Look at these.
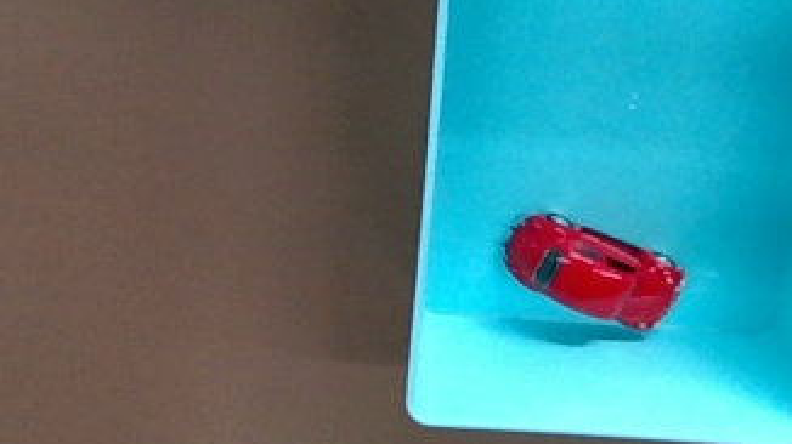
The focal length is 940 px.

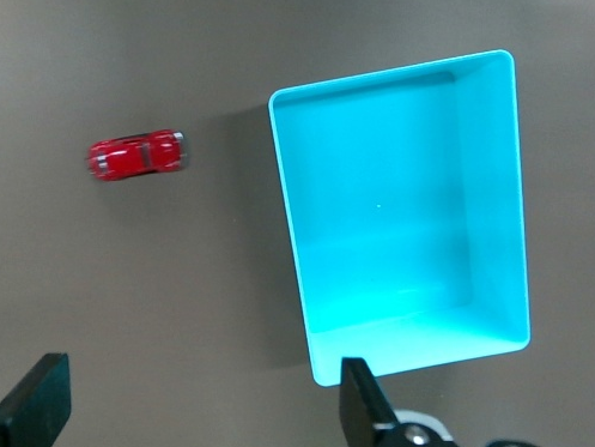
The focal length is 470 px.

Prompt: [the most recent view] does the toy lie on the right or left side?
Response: left

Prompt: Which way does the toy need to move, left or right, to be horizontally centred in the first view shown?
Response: left

